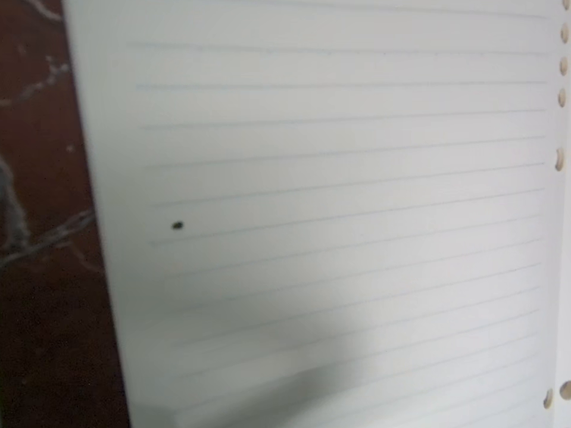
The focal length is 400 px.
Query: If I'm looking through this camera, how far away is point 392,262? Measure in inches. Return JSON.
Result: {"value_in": 4.7}
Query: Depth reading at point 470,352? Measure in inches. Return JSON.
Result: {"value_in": 5.3}
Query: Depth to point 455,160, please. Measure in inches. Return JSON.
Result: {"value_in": 4.8}
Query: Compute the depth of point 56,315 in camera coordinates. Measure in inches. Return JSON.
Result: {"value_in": 3.6}
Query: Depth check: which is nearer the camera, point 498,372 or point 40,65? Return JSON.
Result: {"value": "point 40,65"}
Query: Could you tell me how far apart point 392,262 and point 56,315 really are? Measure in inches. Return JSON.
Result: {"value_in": 3.5}
